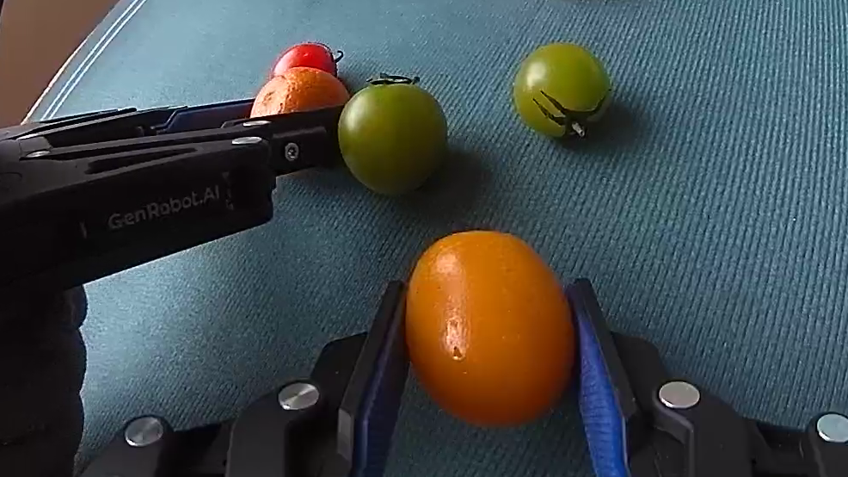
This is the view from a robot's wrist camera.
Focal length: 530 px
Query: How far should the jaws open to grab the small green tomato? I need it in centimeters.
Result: approximately 3cm
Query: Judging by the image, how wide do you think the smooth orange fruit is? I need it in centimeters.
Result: approximately 3cm
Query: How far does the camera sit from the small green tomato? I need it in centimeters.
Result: approximately 15cm
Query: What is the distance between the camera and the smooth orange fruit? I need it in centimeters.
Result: approximately 10cm
